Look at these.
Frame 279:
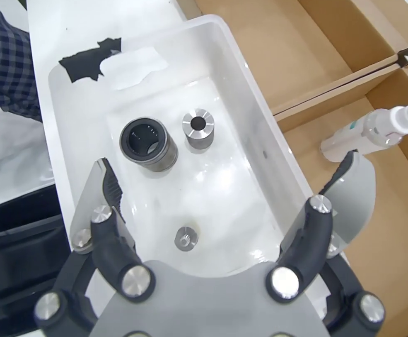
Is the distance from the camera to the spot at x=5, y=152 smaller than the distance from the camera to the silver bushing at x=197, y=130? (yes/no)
no
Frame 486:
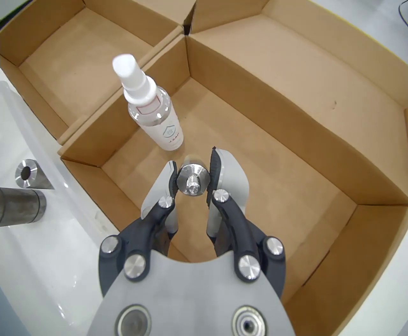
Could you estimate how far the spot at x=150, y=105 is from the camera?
121 mm
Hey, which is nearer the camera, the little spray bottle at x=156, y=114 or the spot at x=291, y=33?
the little spray bottle at x=156, y=114
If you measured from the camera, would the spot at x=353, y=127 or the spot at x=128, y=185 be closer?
the spot at x=353, y=127
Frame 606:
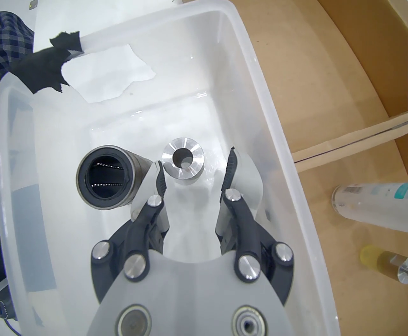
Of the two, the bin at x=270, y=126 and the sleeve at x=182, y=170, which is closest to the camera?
the bin
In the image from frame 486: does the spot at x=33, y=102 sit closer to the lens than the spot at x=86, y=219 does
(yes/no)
no
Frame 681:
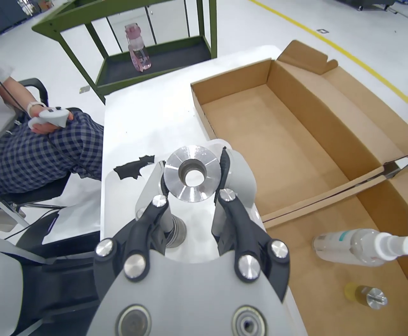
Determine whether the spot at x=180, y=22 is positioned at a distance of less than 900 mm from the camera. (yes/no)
no
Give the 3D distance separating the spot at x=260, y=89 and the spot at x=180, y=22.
1728 mm
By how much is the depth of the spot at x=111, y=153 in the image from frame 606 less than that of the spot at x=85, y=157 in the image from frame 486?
72 mm
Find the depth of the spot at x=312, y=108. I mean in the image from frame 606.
180 mm
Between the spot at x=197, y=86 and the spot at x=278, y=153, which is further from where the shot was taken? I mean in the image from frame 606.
the spot at x=197, y=86
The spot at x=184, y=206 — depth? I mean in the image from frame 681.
290 mm
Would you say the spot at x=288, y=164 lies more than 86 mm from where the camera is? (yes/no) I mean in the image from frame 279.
yes
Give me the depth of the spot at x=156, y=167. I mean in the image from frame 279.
245 mm
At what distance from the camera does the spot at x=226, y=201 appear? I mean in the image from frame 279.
268 mm
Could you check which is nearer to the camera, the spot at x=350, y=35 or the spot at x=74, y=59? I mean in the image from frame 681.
the spot at x=74, y=59
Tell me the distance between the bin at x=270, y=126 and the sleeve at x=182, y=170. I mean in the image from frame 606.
78 mm
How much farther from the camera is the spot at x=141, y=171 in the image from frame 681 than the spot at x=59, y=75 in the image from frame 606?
125 mm
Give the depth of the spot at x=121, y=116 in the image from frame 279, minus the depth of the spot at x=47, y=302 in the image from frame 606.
117 mm
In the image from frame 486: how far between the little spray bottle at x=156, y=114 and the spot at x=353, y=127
206 mm
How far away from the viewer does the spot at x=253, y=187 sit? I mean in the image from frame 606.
96 mm
